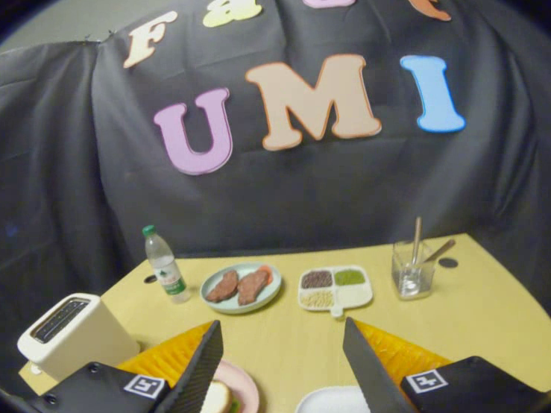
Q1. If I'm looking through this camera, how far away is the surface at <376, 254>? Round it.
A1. 63 cm

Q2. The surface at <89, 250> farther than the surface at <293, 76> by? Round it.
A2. 14 cm

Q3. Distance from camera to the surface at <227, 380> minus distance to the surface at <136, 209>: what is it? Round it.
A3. -59 cm

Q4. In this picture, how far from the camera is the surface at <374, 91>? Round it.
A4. 59 cm

